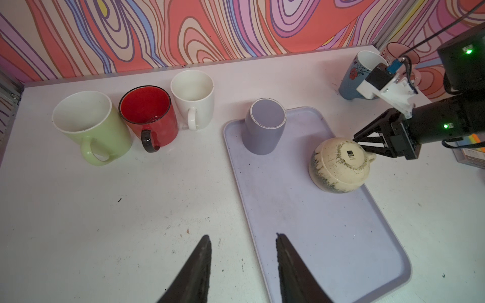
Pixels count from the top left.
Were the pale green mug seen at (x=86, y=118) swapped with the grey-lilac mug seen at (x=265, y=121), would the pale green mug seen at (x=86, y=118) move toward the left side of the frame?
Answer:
no
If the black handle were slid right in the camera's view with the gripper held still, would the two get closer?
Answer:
yes
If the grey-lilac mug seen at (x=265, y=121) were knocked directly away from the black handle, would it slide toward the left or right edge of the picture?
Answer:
right
